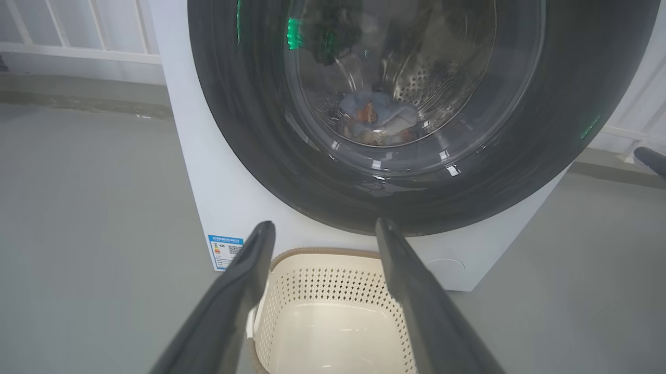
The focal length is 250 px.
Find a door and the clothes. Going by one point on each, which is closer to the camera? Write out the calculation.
Door: at (250, 130), depth ~ 31.6 cm
Clothes: at (375, 116), depth ~ 43.6 cm
Depths: 31.6 < 43.6
Answer: door
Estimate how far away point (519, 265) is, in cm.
66.1
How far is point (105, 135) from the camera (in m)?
0.87
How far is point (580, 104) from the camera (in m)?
0.27
